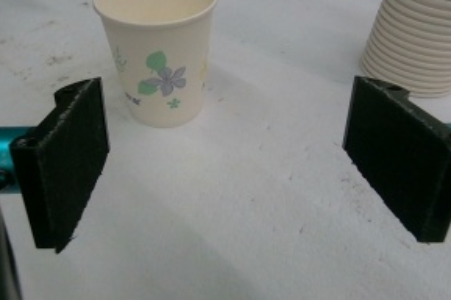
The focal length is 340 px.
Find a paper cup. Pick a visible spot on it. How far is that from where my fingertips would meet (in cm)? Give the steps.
Where the fingertips would meet: pixel (226, 136), depth: about 11.2 cm
Paper cup: pixel (152, 7), depth: about 22.4 cm
Forward = object depth - fingertip depth = 22.4 - 11.2 = 11.2 cm
Right of the fingertips: about -4.0 cm
Down from the fingertips: about -7.9 cm
Total distance = sqrt(forward^2 + right^2 + down^2) = sqrt(11.2^2 + (-4.0)^2 + (-7.9)^2) = 14.3 cm
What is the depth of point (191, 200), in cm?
18.4
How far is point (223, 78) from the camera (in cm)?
26.7
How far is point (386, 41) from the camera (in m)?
0.247
